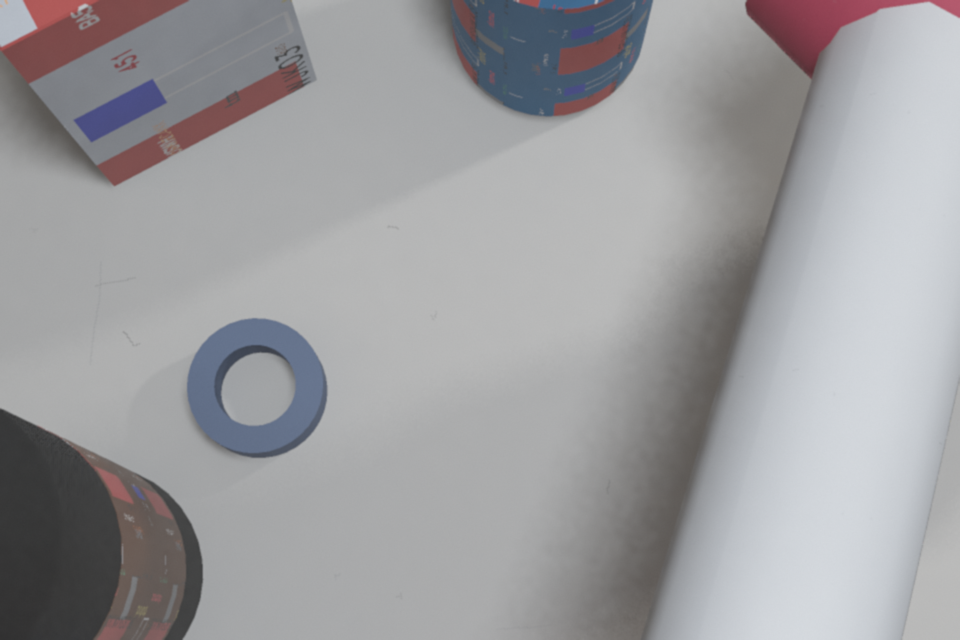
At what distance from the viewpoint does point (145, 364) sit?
0.720 metres

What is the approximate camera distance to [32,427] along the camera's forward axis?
51.2 centimetres

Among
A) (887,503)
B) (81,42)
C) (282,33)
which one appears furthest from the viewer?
(282,33)

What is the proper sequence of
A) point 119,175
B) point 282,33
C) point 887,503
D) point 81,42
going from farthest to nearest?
point 119,175, point 282,33, point 81,42, point 887,503

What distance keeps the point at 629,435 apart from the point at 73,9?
0.916 ft

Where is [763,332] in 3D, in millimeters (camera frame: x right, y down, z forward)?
(70, 3, 443)

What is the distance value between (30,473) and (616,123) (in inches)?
13.35

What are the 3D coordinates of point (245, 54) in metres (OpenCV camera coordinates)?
(-0.089, -0.100, 0.674)

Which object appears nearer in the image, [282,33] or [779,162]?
[282,33]

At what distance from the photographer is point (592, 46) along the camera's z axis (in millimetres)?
653

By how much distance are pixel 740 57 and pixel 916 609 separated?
0.770 feet

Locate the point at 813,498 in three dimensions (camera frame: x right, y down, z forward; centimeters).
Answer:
(7.6, 4.1, 40.7)

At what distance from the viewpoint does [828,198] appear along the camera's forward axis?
457 mm

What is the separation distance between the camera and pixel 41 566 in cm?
46.9

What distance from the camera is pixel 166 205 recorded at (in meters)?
0.732

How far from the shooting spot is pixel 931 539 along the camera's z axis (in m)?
0.704

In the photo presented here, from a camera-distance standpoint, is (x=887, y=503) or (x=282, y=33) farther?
(x=282, y=33)

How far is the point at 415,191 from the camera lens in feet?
2.402

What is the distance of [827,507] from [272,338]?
339 millimetres

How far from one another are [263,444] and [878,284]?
32.0 cm

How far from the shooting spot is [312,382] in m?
0.699

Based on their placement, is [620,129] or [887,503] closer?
[887,503]

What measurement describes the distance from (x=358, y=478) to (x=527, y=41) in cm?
18.8
